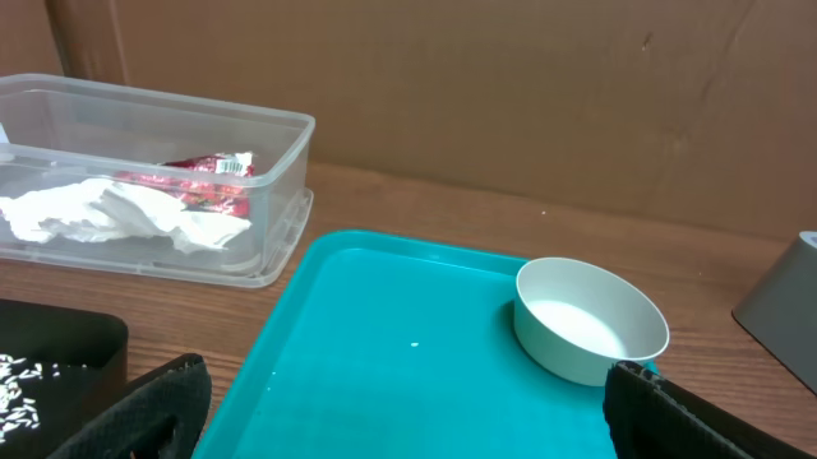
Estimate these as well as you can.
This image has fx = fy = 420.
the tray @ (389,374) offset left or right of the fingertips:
Left 0.014 meters
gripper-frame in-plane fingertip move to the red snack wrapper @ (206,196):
Left 0.158 meters, then down 0.045 meters
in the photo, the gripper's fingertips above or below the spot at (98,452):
Above
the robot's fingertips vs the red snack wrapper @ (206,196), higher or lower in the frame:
Lower
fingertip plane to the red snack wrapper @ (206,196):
0.228 meters
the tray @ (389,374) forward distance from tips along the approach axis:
0.152 meters
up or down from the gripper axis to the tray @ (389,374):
Down
